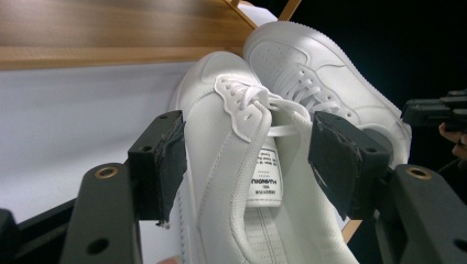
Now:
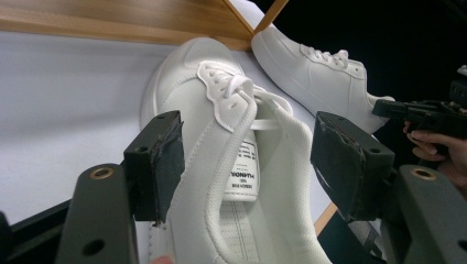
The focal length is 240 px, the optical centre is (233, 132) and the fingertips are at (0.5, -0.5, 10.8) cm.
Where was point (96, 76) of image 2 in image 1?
[122, 99]
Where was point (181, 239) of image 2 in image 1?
[210, 246]
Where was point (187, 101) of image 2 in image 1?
[207, 116]
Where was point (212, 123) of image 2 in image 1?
[230, 135]
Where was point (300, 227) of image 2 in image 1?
[325, 229]
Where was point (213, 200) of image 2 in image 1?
[236, 208]
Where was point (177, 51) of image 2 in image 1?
[195, 67]
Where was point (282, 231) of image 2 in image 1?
[308, 234]
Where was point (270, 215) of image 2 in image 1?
[295, 219]
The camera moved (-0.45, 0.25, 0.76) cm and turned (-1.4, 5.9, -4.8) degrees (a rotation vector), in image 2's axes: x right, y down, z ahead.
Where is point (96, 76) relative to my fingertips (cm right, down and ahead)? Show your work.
Same point in image 1: (122, 99)
Lens distortion: small
With the camera's turn undone = (122, 99) rotated by (1.4, -5.9, 4.8) degrees = (94, 80)
Shift in y = 80 - 76 = 4 px, too small to triangulate
Depth ≈ 22.2 cm
Right of the camera = (x - centre x) × depth / focal length = (96 - 233) × 22.2 / 240 = -12.7 cm
Down from the camera = (y - centre y) × depth / focal length = (76 - 132) × 22.2 / 240 = -5.2 cm
Offset = (right, down, depth) - fingertips = (-12.7, -5.2, 22.2) - (0.5, -0.5, 10.8) = (-13.2, -4.7, 11.4) cm
Is that point where the fingertips would close? no
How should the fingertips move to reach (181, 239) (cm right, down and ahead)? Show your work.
Same point in image 1: (210, 246)
Lens distortion: small
With the camera's turn undone = (210, 246) rotated by (1.4, -5.9, 4.8) degrees = (176, 237)
Shift in x = 176 - 181 = -5 px, too small to triangulate
Depth ≈ 12.6 cm
Right of the camera = (x - centre x) × depth / focal length = (181 - 233) × 12.6 / 240 = -2.7 cm
Down from the camera = (y - centre y) × depth / focal length = (239 - 132) × 12.6 / 240 = 5.6 cm
Offset = (right, down, depth) - fingertips = (-2.7, 5.6, 12.6) - (0.5, -0.5, 10.8) = (-3.2, 6.1, 1.8) cm
Is that point where the fingertips would close? no
